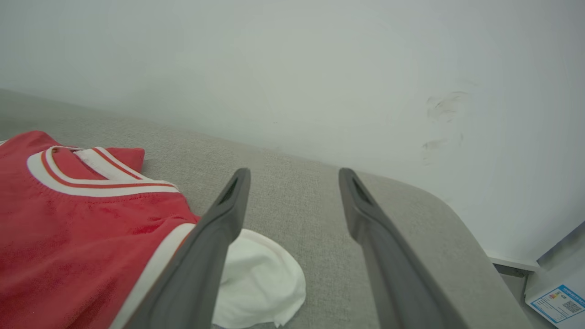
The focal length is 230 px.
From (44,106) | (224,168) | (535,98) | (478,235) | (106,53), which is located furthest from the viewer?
(478,235)

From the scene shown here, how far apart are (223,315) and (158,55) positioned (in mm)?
538

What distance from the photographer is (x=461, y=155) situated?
517mm

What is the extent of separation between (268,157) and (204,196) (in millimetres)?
130

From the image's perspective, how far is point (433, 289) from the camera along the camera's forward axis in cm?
5.4

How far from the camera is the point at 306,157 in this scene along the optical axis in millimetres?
571

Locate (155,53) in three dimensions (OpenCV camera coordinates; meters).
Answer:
(-0.303, -0.242, 0.484)

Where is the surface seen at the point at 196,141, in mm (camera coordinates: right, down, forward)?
(-150, -32, 350)

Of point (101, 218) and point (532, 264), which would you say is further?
point (532, 264)

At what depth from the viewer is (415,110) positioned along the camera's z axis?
1.570 ft

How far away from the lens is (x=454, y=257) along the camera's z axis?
10.39 inches

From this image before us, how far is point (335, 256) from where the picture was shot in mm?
222

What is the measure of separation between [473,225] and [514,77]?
41.6cm

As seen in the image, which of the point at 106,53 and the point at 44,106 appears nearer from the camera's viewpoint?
the point at 44,106

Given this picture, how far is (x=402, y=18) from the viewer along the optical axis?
39.8 centimetres

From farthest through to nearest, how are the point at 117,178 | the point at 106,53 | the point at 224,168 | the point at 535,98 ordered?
the point at 106,53 > the point at 535,98 > the point at 224,168 > the point at 117,178

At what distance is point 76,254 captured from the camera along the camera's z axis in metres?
0.121

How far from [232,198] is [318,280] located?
0.491ft

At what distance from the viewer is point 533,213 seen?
57.9cm

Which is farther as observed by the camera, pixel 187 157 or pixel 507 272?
pixel 507 272

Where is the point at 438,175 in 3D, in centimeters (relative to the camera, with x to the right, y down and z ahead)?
(37.1, 3.3, 55.0)

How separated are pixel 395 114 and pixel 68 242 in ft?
1.768

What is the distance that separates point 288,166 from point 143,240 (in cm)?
23.1
